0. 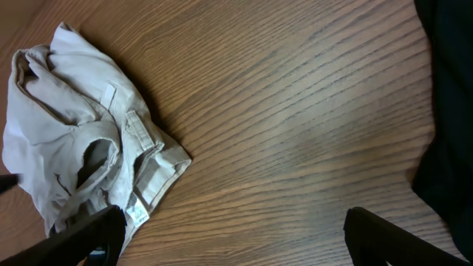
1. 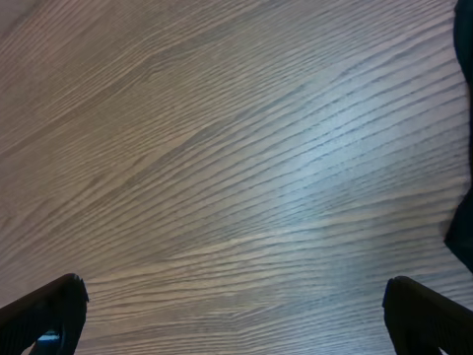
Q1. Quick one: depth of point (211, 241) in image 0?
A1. Around 29.9 cm.

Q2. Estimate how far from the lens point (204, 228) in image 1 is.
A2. 34.2 cm or so.

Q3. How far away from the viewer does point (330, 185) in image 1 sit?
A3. That's 29.2 cm.

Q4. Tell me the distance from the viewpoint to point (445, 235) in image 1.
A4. Its depth is about 25.9 cm.

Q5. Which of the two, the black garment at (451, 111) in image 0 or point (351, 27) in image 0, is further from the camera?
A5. The farther one is point (351, 27) in image 0.

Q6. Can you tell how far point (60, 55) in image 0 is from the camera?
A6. About 30.3 cm from the camera.

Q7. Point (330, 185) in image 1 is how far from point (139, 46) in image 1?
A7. I'd say 26.2 cm.

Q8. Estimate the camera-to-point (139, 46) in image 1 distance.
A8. The depth is 36.4 cm.

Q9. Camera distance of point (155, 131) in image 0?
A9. Maybe 27.1 cm.

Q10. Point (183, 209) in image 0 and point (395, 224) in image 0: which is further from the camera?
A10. Point (183, 209) in image 0 is the farther one.

